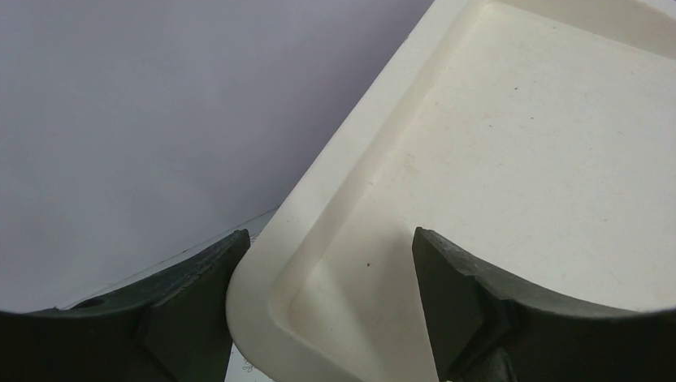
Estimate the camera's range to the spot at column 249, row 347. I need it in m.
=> 0.107
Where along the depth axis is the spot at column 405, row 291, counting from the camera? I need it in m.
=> 0.148
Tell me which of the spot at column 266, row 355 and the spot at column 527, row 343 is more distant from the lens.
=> spot at column 266, row 355
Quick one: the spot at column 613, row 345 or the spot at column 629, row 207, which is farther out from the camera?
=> spot at column 629, row 207
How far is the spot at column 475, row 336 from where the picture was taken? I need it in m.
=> 0.082
